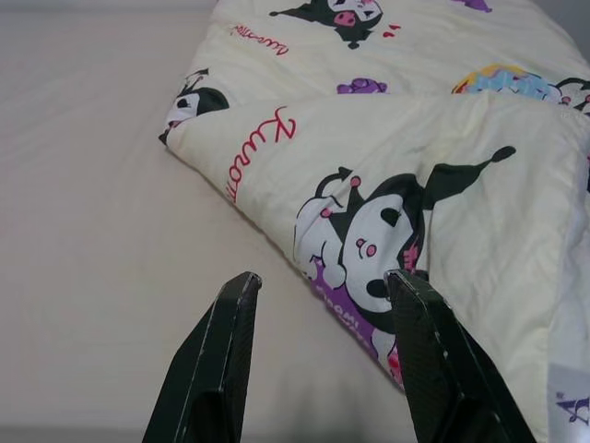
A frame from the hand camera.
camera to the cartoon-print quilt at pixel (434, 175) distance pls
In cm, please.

The cartoon-print quilt at pixel (434, 175) sits about 35.2 cm away.

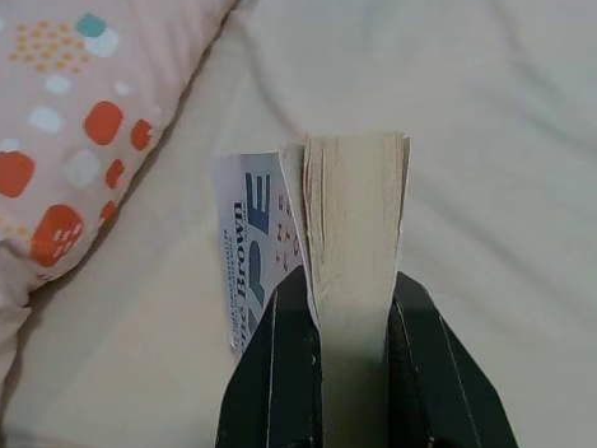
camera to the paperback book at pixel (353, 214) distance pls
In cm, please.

The paperback book at pixel (353, 214) sits about 8.7 cm away.

